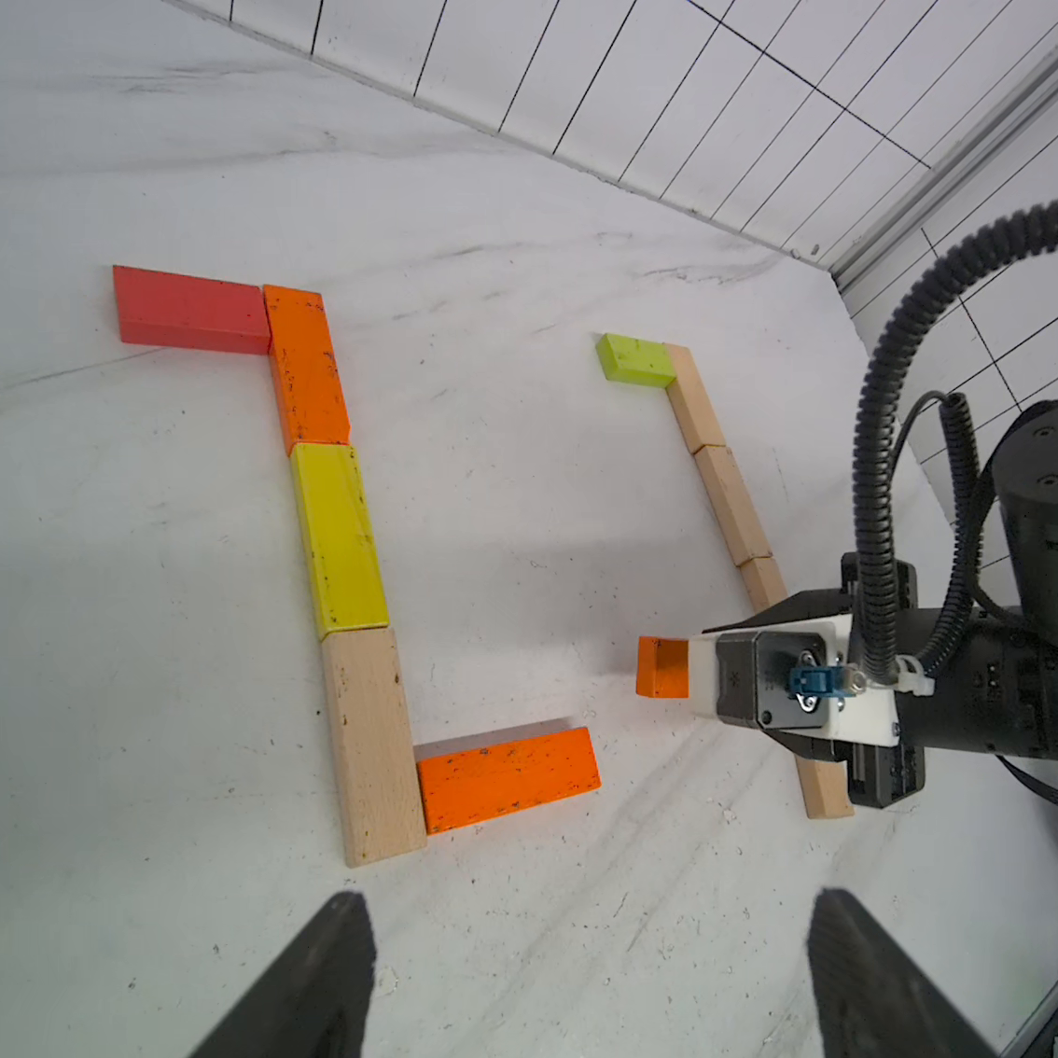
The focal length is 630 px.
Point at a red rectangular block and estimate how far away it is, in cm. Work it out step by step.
Location: (187, 313)
Edges: (188, 347), (194, 277)
Span in pixels = sqrt((194 - 188)**2 + (347 - 277)**2) = 70 px
True span ~ 3.2 cm
Depth = focal length * true span / span in pixels = 630 * 3.2 / 70 = 28.8 cm
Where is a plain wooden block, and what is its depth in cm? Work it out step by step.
Location: (362, 674)
Edges: (332, 751), (411, 740)
Span in pixels = sqrt((411 - 332)**2 + (751 - 740)**2) = 80 px
True span ~ 3.2 cm
Depth = focal length * true span / span in pixels = 630 * 3.2 / 80 = 25.2 cm
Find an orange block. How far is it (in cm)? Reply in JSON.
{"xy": [486, 783], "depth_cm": 28.1}
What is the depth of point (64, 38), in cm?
32.4
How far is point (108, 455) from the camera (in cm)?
26.0
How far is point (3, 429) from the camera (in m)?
0.243
